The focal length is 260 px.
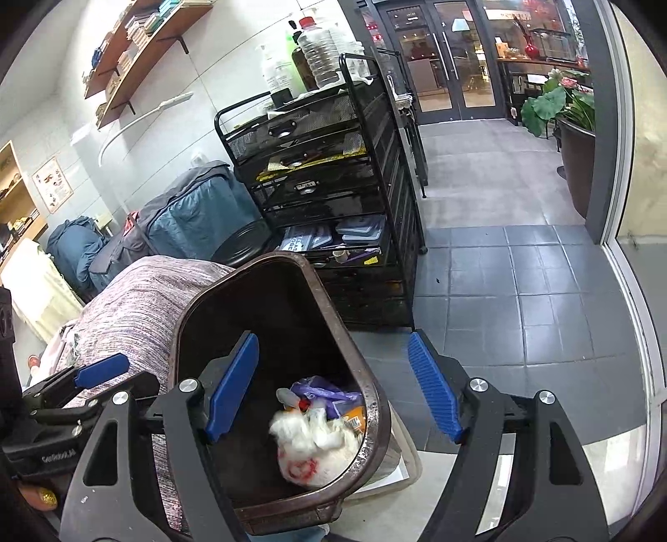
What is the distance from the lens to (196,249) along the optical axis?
891 millimetres

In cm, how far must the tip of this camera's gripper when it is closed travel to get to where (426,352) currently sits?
4.9

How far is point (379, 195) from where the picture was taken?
0.557m

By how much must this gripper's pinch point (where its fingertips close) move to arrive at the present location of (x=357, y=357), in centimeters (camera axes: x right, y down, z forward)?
(1.6, 3.1, 5.9)

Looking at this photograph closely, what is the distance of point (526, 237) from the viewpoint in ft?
3.310

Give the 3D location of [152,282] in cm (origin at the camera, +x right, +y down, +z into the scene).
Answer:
(-28.0, 2.0, 32.2)

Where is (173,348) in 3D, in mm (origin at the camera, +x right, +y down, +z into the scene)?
(-202, 99, 265)

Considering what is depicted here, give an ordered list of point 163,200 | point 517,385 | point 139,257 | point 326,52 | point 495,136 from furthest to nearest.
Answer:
point 495,136 → point 163,200 → point 139,257 → point 517,385 → point 326,52

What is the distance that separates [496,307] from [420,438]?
0.554 metres

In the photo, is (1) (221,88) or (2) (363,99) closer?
(2) (363,99)

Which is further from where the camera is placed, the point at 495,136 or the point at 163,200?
the point at 495,136

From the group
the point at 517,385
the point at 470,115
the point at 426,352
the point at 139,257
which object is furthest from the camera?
the point at 470,115

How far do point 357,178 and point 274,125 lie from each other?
21.7cm

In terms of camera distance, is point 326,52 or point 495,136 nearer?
point 326,52

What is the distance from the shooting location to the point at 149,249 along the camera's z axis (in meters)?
0.763

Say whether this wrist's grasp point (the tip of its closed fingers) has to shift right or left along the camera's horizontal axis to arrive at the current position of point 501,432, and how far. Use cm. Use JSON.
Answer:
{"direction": "right", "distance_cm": 4.6}

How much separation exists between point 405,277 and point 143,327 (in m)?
0.626

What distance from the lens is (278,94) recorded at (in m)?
0.457

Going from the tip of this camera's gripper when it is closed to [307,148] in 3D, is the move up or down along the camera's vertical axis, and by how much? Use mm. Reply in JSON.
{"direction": "up", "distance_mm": 292}

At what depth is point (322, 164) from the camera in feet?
1.694

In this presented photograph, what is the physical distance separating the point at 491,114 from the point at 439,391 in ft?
13.730

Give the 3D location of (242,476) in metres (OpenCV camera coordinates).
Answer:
(-0.113, 0.254, 0.223)

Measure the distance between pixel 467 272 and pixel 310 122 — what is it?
0.887m

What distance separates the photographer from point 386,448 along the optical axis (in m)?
0.135

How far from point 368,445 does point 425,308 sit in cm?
89.0

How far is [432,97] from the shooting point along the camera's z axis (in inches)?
118.03

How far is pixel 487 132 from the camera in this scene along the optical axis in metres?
2.374
